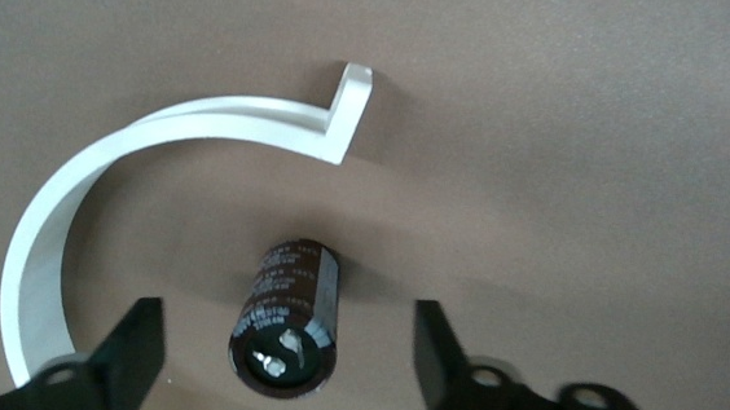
The estimated width of the capacitor is 2.7 cm.
The longest visible dimension of the capacitor is 4.9 cm.
